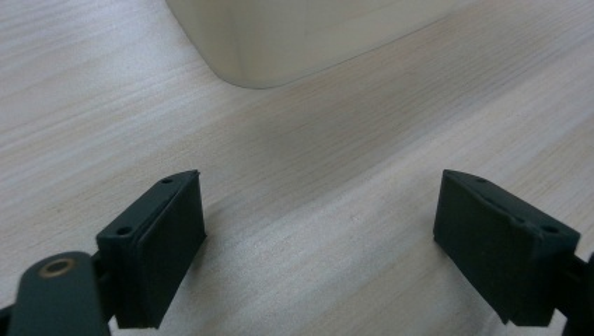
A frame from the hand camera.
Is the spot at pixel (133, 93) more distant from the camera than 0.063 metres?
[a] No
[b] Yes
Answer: [b]
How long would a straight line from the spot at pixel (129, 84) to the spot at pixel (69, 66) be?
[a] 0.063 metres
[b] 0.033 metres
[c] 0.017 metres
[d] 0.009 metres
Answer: [b]
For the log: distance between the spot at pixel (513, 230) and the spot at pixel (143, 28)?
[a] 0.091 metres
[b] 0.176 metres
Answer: [b]
